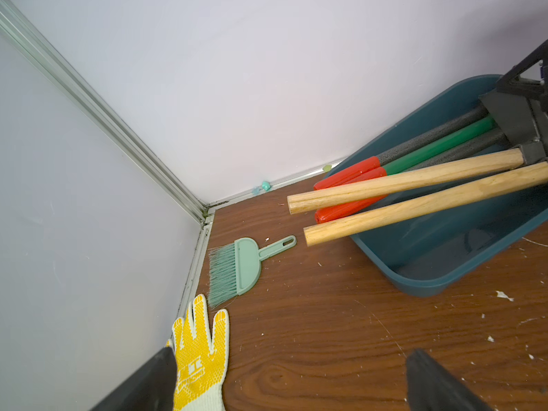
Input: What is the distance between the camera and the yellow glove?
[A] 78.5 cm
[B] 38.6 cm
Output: [B]
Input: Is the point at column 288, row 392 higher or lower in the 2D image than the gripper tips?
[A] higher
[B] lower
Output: [B]
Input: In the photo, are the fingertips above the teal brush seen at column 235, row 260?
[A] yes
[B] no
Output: [B]
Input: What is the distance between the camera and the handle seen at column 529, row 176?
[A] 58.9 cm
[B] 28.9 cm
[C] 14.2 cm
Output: [B]
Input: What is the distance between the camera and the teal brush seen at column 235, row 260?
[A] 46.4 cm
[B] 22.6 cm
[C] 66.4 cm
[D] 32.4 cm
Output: [A]
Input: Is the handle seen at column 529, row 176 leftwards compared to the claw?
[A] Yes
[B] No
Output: [B]
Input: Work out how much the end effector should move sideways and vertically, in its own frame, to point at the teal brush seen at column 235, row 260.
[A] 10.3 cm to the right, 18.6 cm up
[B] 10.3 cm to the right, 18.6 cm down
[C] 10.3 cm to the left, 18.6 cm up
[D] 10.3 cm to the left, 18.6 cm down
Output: [D]
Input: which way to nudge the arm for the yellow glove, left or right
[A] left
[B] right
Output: [A]
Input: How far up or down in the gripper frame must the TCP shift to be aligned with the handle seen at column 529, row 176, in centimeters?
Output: 0.5 cm up.
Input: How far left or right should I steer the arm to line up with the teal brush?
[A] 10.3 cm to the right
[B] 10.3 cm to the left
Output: [B]
